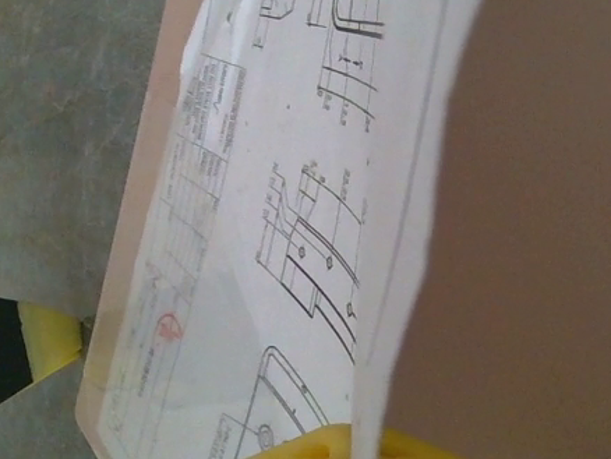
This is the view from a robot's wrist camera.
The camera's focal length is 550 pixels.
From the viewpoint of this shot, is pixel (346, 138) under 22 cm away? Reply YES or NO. YES
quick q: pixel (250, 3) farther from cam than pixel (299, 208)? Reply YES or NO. YES
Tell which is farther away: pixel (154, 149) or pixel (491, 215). pixel (154, 149)
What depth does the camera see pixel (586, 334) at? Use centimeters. 9.5 cm
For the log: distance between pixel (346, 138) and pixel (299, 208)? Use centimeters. 2.6 cm
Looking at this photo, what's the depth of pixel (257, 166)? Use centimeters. 17.5 cm
